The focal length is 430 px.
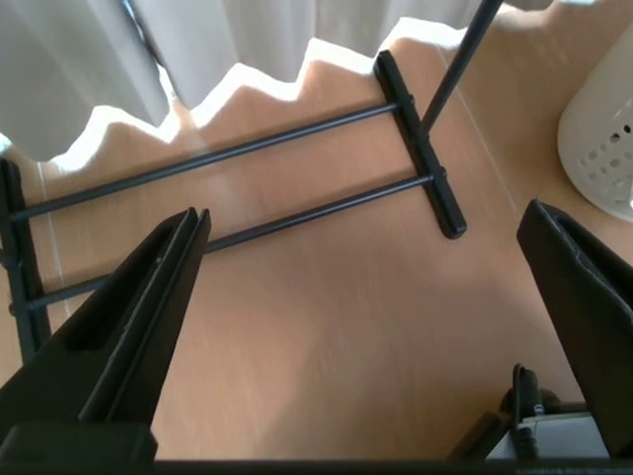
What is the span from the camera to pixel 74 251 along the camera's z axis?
2.551 feet

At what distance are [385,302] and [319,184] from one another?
0.253m

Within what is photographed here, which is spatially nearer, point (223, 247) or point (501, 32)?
point (223, 247)

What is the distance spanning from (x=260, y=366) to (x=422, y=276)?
32.6 centimetres

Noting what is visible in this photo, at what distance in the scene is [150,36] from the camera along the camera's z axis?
610 mm

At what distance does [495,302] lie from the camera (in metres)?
0.768

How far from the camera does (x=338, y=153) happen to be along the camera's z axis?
83.9 centimetres

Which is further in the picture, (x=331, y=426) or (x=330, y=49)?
(x=330, y=49)

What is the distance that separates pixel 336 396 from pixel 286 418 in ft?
0.294

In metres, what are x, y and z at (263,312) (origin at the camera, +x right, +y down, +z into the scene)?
(-0.092, 0.129, 0.756)

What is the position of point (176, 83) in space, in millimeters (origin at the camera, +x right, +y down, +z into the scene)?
(-233, -257, 726)

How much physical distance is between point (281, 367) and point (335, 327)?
4.46 inches

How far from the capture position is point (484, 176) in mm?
833

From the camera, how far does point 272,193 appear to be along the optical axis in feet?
2.674

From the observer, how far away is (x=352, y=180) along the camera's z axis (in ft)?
2.706

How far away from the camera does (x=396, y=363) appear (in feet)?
2.420

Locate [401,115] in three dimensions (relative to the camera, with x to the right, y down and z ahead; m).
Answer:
(0.168, -0.240, 0.842)

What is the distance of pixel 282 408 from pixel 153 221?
402 millimetres

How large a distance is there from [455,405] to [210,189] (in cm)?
58.1

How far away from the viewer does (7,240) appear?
0.744m
